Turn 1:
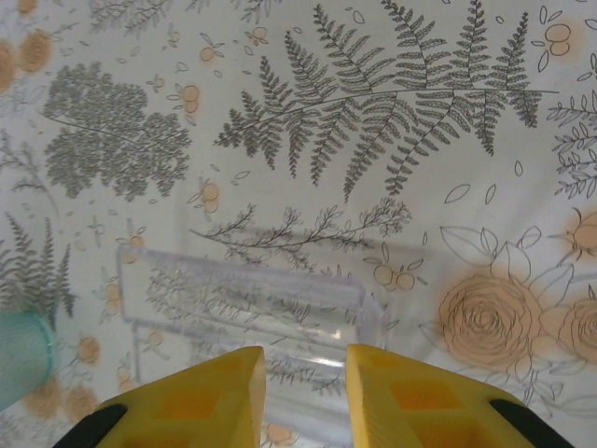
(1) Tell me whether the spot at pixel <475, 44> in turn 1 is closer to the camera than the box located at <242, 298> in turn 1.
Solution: Yes
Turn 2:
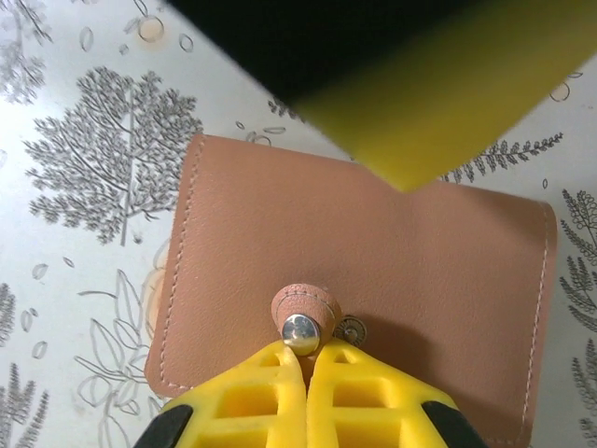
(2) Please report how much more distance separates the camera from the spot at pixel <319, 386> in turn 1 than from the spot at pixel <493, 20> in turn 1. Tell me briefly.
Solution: Close to 0.026 meters.
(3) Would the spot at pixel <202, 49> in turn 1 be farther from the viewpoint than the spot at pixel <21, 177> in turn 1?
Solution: No
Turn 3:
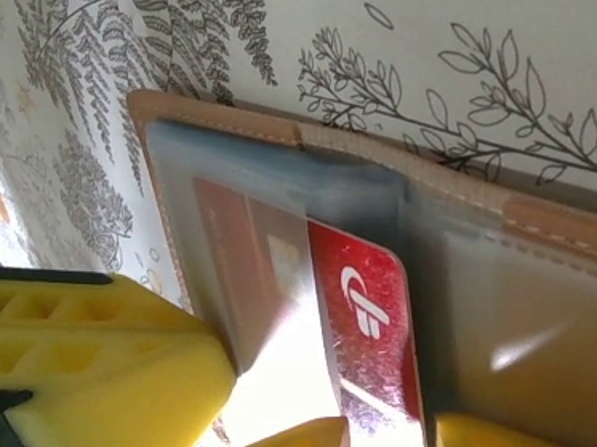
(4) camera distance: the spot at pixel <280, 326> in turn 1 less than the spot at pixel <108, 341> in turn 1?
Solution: Yes
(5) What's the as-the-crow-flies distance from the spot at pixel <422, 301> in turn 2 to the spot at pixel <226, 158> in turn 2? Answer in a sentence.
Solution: That's roughly 0.065 meters.
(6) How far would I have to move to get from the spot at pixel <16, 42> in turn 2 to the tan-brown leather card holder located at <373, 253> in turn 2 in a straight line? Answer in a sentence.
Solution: It comes to 0.142 meters.
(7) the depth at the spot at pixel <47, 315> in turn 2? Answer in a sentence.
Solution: It's 0.116 meters away.
